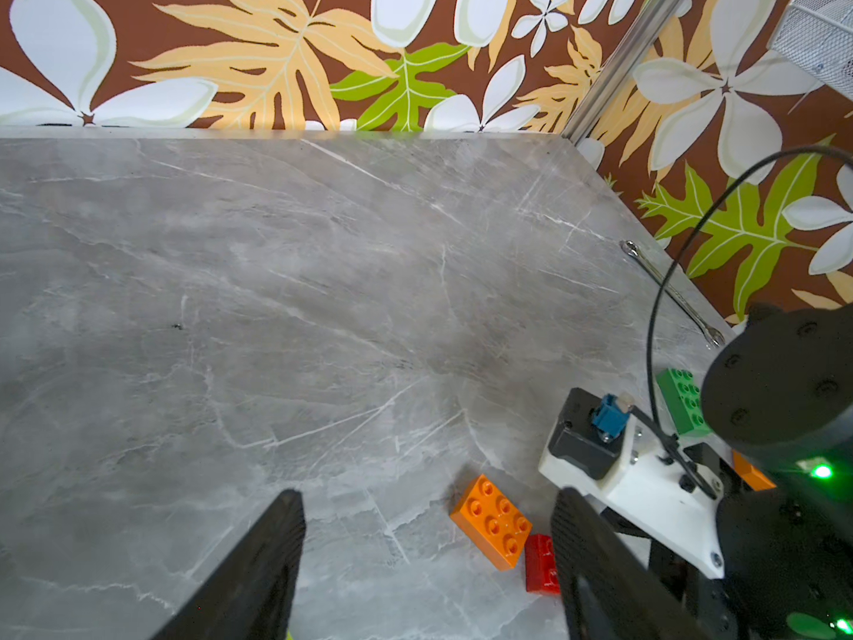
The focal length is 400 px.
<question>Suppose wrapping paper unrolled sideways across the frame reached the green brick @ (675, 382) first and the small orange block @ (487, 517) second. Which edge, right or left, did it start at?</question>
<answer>right</answer>
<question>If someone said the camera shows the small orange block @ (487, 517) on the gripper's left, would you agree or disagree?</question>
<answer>disagree</answer>
